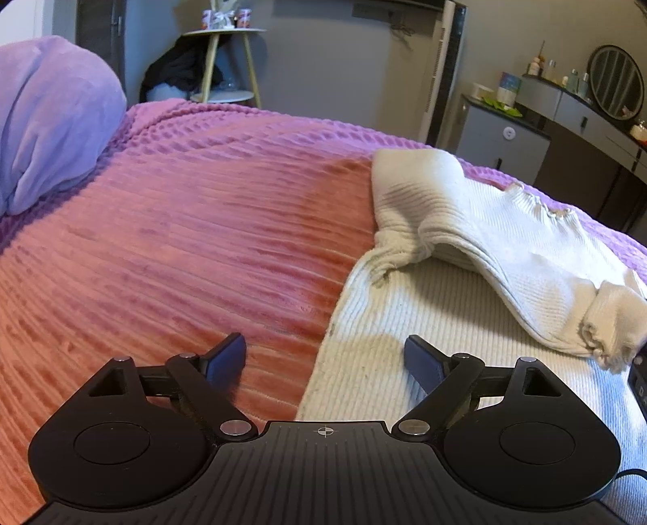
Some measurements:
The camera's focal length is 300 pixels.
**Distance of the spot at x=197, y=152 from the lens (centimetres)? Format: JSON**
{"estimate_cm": 30.5}

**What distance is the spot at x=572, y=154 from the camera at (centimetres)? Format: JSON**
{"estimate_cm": 110.3}

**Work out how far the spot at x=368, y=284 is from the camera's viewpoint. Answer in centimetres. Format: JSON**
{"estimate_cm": 17.8}

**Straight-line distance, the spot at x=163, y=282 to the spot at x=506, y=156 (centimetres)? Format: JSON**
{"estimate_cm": 129.1}

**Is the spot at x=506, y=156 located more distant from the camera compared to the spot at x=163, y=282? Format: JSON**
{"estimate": true}

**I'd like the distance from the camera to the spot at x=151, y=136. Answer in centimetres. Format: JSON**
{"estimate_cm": 33.9}

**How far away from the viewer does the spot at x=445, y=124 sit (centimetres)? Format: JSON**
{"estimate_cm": 118.7}

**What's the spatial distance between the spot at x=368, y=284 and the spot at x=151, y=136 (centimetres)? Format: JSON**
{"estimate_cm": 36.6}

